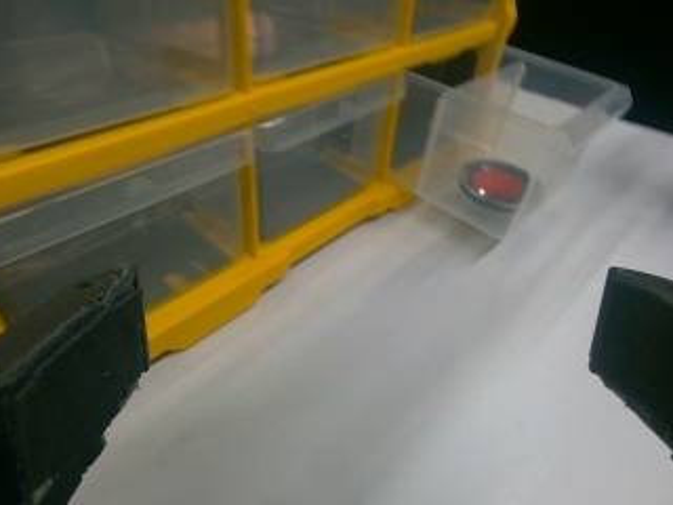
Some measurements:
How far off is the spot at (438, 384) from whoever took this picture? In centimetres, please. Just the number.
23.7

Range to the spot at (162, 285)? In centimetres, please. Just the number.
22.5

Tell me the depth offset from the spot at (108, 251) to the spot at (501, 232). In centimetres, please. Just the number.
10.4

how far the spot at (160, 247) from the spot at (411, 247)
In centimetres, please. Just the number.
17.3

Straight-line distance, the spot at (162, 285) to the spot at (417, 215)? In centimetres, please. Just the number.
19.9

